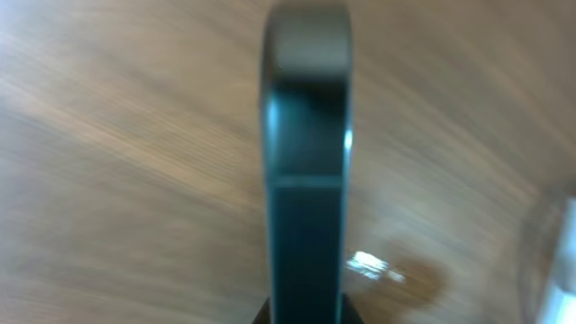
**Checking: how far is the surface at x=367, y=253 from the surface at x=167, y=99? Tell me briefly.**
~203 millimetres

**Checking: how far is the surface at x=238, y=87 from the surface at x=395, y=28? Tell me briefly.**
~133 millimetres

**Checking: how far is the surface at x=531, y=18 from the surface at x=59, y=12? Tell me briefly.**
~376 millimetres

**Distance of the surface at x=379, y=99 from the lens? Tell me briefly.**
Close to 311 millimetres.

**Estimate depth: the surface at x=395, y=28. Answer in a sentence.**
The depth is 305 millimetres.

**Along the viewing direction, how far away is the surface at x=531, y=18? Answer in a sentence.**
It's 353 millimetres away.

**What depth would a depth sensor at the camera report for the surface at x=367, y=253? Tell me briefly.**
Maybe 336 millimetres.

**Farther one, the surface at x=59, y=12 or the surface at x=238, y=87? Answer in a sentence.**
The surface at x=238, y=87 sits farther back.

